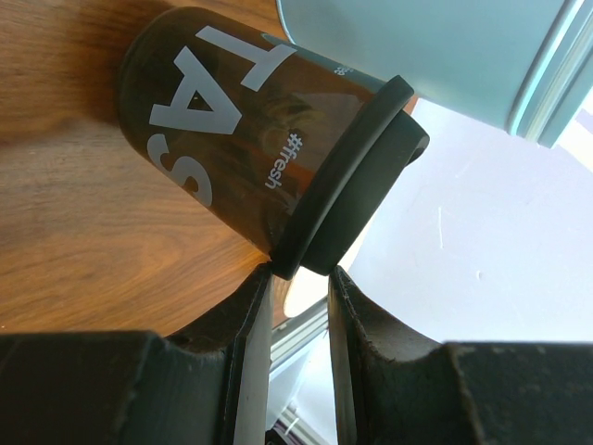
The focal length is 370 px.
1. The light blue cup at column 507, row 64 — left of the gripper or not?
No.
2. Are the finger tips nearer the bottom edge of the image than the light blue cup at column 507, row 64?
Yes.
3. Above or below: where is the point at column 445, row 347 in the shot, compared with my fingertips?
Below.
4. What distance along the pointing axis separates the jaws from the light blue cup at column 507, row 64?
6.1 cm.
